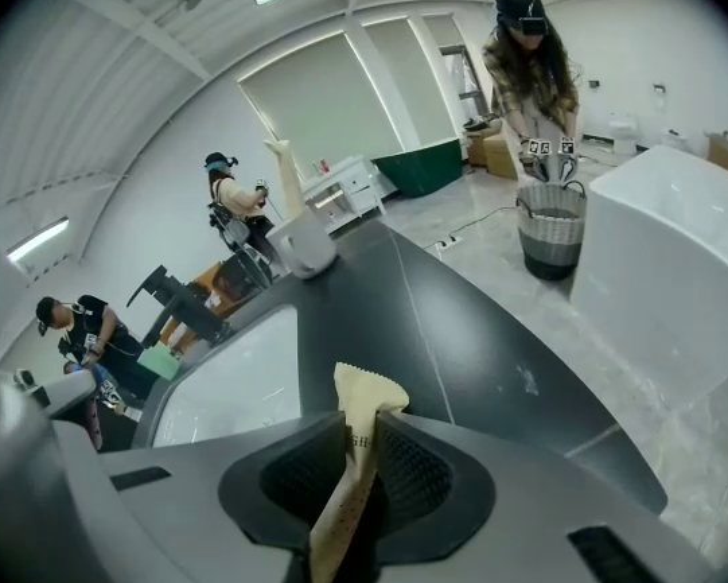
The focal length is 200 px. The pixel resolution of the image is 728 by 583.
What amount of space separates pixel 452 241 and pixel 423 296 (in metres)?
1.48

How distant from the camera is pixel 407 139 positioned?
102.18 inches

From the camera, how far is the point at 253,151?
223.0 centimetres

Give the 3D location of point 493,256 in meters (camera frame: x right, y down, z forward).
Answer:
(0.851, -0.244, 1.208)

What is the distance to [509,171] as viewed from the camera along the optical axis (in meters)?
1.88

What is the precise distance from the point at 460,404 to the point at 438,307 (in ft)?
0.29

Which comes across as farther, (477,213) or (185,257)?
(185,257)

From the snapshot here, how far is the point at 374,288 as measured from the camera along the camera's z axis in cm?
24.0

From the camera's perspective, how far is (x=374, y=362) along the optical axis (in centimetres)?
16.3

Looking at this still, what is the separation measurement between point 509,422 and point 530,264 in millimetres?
1205

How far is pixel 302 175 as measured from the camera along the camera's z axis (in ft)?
8.59

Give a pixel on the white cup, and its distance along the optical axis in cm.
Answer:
(303,248), 29.1 cm

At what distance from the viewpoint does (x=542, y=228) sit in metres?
0.72

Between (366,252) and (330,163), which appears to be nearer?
(366,252)

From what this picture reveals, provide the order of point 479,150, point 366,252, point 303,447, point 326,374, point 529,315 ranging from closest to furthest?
point 303,447 < point 326,374 < point 366,252 < point 529,315 < point 479,150

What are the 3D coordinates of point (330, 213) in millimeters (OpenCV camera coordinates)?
(-426, -997, 2507)

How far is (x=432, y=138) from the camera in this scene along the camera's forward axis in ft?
8.79

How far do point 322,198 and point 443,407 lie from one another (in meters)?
2.97

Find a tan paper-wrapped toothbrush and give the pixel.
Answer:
(349, 485)
